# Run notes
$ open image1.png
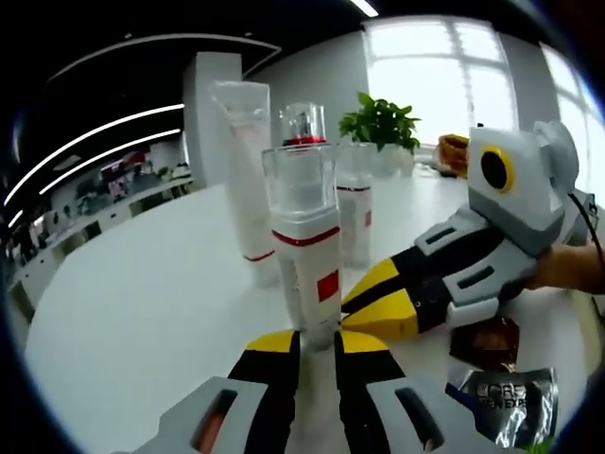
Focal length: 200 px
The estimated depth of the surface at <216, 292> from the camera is 180 millimetres.
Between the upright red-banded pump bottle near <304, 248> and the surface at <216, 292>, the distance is 142 millimetres.
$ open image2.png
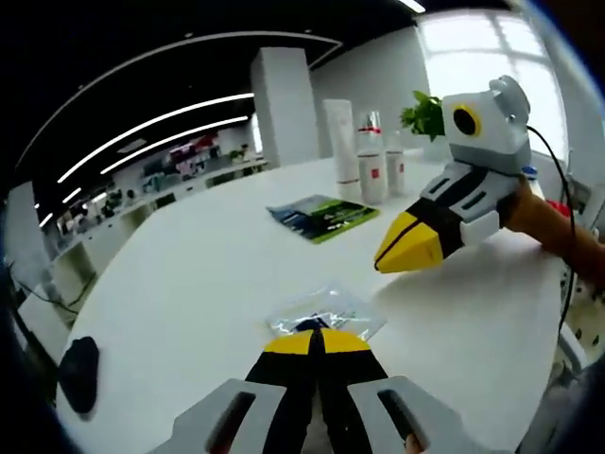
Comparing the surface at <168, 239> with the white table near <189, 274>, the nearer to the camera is the white table near <189, 274>.
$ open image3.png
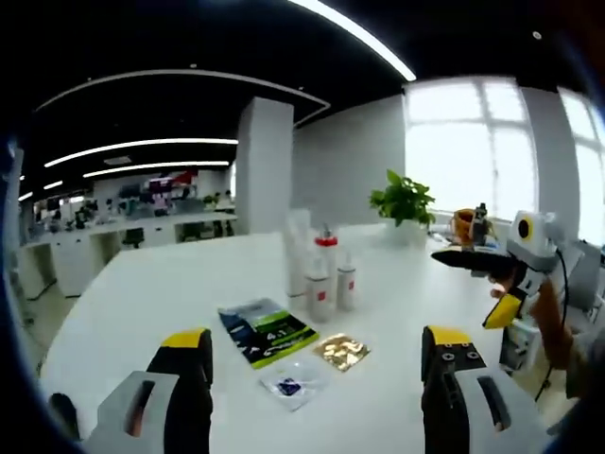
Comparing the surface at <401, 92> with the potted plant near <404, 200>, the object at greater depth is the surface at <401, 92>.
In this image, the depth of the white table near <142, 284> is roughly 387 millimetres.
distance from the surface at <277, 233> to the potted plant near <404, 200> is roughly 735 millimetres
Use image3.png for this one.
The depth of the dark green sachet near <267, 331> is 292 millimetres.
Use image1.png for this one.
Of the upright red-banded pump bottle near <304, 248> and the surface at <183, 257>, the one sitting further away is the surface at <183, 257>.
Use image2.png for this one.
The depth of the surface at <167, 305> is 156 millimetres.
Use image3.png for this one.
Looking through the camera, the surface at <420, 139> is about 1984 millimetres away.
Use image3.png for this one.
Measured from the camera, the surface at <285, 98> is 2645 millimetres away.
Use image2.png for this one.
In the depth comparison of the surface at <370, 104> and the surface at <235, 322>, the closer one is the surface at <235, 322>.
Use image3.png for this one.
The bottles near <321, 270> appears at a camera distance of 322 millimetres.
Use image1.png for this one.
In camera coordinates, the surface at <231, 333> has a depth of 135 millimetres.
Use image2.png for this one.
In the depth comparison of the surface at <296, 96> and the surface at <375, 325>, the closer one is the surface at <375, 325>.
